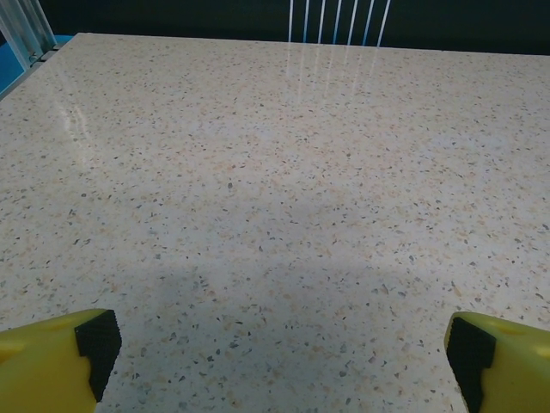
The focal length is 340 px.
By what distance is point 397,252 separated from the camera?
20.2 centimetres

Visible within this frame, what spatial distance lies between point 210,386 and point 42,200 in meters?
0.169

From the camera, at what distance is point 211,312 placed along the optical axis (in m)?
0.174

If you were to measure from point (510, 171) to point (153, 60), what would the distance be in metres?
0.355

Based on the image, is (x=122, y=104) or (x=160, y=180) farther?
(x=122, y=104)

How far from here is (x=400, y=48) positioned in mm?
397

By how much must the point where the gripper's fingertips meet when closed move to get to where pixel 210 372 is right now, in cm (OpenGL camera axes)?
(-3.1, -4.3, -6.1)

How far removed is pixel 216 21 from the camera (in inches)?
16.02

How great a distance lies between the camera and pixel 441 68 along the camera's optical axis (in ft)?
1.200

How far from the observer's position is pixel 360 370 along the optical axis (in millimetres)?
157

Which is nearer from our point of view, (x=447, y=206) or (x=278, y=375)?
(x=278, y=375)

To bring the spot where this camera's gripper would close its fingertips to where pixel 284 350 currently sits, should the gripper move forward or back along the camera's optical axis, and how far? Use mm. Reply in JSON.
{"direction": "forward", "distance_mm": 69}

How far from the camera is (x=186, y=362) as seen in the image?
157 millimetres

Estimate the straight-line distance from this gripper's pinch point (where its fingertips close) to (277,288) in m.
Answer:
0.091

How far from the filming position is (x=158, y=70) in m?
0.345

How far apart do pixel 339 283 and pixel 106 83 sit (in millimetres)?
295

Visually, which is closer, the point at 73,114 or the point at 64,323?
the point at 64,323

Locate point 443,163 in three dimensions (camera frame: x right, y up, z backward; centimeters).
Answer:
(13.1, 3.3, -25.8)

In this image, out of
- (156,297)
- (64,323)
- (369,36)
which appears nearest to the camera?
(64,323)

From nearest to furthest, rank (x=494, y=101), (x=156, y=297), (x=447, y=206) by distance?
(x=156, y=297)
(x=447, y=206)
(x=494, y=101)

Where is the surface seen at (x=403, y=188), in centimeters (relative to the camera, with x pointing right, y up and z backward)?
(9.2, 1.2, -23.8)

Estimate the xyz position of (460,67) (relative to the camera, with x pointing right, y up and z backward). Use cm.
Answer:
(20.6, 15.4, -36.9)

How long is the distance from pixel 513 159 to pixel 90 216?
31.6 cm

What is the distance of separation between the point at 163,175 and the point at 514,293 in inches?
9.15

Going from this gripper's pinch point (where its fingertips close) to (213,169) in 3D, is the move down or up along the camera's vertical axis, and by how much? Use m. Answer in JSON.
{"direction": "up", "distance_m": 0.061}

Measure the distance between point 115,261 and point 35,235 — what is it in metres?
0.058

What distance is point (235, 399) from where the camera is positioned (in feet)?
0.483
